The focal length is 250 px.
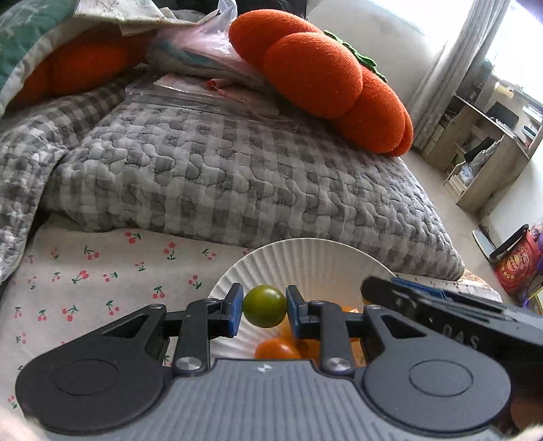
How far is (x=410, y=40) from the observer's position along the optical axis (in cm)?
139.6

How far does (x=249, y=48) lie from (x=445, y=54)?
212.5 centimetres

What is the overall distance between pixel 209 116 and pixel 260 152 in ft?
0.29

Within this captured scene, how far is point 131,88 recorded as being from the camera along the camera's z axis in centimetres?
25.6

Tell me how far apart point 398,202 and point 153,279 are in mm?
298

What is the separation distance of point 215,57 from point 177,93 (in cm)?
11.4

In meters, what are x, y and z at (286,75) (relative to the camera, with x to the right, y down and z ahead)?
(0.027, -0.187, 0.260)

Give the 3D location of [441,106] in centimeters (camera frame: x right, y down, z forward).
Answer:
(150.7, -106.4, 155.5)

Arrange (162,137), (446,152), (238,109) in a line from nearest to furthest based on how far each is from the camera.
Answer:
(162,137)
(238,109)
(446,152)

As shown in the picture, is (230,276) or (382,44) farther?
(382,44)

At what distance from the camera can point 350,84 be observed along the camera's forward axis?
259 millimetres

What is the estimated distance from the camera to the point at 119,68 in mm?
308

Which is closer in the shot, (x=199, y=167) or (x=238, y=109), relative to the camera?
(x=199, y=167)

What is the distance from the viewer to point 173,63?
331 millimetres

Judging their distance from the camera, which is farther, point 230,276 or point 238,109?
point 238,109

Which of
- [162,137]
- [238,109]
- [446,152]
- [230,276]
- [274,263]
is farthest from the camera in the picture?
[446,152]

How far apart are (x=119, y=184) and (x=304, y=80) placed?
0.23 metres

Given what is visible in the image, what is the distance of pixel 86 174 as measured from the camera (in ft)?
0.63

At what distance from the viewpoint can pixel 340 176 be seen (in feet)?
0.92

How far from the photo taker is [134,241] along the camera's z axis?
0.22 meters

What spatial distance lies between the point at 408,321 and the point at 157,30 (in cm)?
50.6

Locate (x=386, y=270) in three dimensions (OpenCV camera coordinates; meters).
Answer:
(0.124, 0.039, 0.232)

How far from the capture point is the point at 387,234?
0.905 feet
